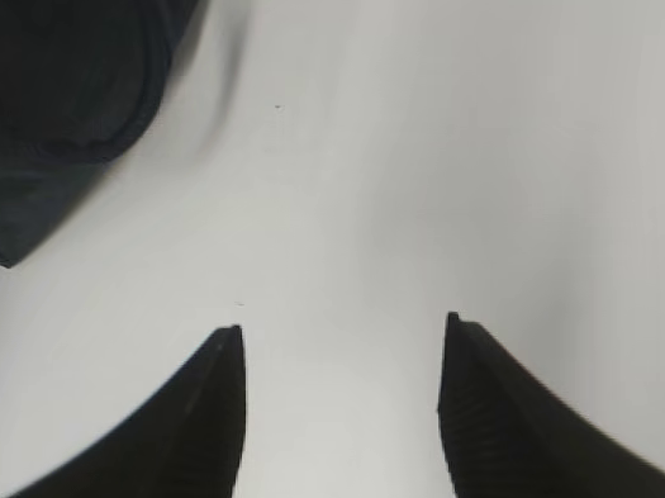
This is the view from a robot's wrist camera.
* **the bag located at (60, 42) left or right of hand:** left
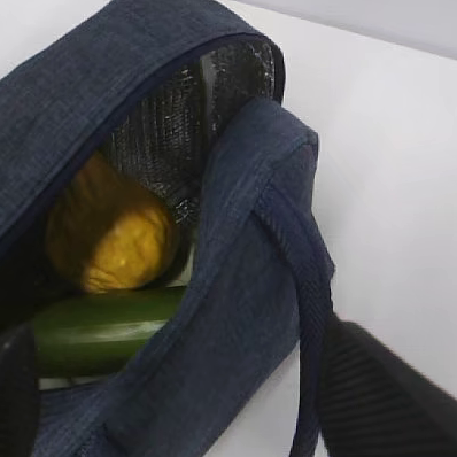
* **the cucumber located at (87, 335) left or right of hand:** left
